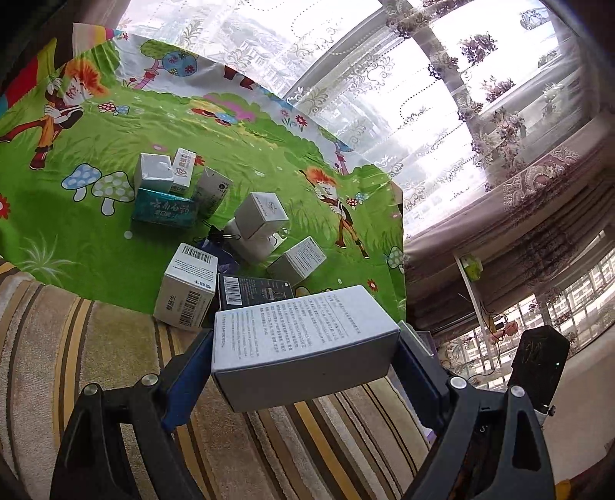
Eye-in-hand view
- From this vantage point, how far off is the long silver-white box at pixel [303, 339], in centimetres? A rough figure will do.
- 9 cm
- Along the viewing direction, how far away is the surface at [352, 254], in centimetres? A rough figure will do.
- 47 cm
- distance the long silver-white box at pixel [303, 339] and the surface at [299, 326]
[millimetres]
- 8 mm
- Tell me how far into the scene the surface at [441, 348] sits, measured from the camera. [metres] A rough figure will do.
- 1.70 m
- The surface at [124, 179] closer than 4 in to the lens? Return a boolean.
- false
